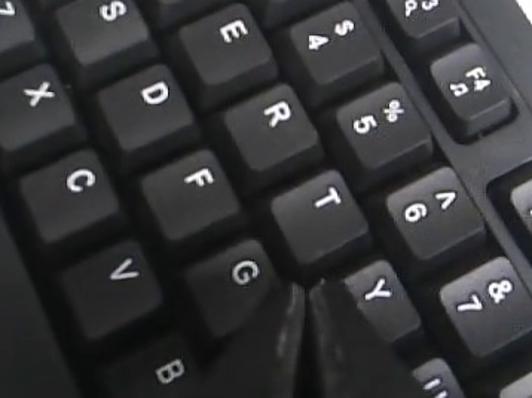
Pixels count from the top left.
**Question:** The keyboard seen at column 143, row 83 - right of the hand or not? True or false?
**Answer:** False.

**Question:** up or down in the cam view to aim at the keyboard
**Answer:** Up.

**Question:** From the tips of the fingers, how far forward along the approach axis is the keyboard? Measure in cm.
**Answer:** 3.3 cm.

